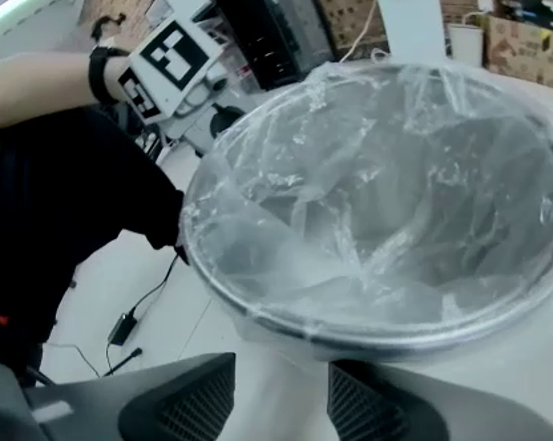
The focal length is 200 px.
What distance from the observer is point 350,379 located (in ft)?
0.190

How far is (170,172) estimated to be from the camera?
4.124ft

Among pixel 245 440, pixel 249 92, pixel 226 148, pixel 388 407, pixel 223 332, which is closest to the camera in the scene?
pixel 388 407

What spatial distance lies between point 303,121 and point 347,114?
46 millimetres

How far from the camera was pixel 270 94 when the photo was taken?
1.427 m

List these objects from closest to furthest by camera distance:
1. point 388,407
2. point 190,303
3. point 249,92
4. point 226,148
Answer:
point 388,407 < point 226,148 < point 190,303 < point 249,92

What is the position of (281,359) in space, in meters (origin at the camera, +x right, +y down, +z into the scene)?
(0.007, 0.246, 0.303)

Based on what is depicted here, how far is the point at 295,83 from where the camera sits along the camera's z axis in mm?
1381

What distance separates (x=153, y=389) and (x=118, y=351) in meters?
0.767

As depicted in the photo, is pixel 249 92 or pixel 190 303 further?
pixel 249 92

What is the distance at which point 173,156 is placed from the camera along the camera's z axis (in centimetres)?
149.9

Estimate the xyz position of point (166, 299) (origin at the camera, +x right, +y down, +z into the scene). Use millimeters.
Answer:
(-337, 229, 533)

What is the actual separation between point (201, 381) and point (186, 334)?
467mm

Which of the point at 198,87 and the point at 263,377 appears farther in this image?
the point at 263,377

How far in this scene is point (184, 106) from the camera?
19.5 centimetres

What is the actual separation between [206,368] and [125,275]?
0.933 m

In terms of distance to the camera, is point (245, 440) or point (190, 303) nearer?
point (245, 440)

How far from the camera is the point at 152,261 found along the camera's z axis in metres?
0.692

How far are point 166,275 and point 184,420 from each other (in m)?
0.650

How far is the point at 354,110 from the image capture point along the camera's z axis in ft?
0.648

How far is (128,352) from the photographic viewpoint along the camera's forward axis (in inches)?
18.38

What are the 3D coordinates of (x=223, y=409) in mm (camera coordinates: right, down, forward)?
(-27, 92, 71)

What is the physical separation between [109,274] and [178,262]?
58.3 centimetres
